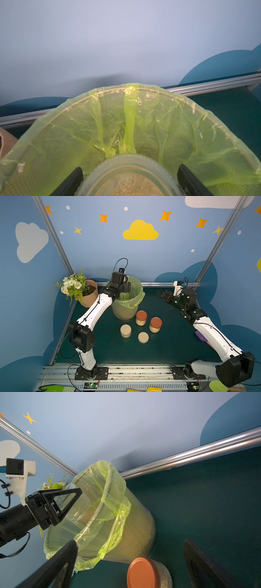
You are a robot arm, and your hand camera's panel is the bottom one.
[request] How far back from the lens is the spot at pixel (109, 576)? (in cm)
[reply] 45.4 centimeters.
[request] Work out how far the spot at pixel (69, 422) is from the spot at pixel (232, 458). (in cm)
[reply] 66.5 centimeters.
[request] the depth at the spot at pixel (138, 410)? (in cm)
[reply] 36.0 centimeters.
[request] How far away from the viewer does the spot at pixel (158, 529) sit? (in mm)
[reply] 432 millimeters.
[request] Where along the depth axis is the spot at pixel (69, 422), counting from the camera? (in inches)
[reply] 18.6 inches.
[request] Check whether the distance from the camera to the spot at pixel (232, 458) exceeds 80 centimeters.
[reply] No.
